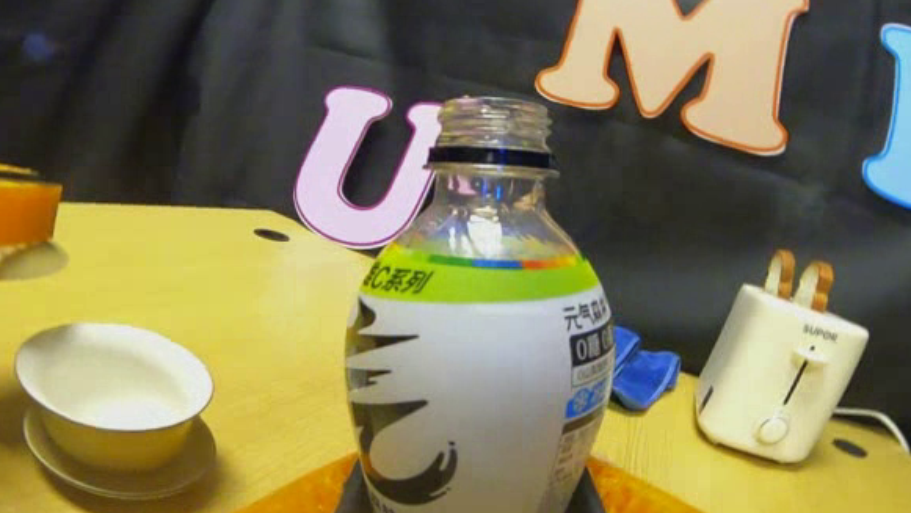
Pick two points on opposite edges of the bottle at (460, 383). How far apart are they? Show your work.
True size ≈ 5.0 cm
Edge pixels: (348, 383), (609, 383)
Size in the image = 609 - 348 = 261 px
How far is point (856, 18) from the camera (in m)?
0.467
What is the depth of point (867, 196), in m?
0.483
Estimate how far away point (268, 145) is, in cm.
82.0
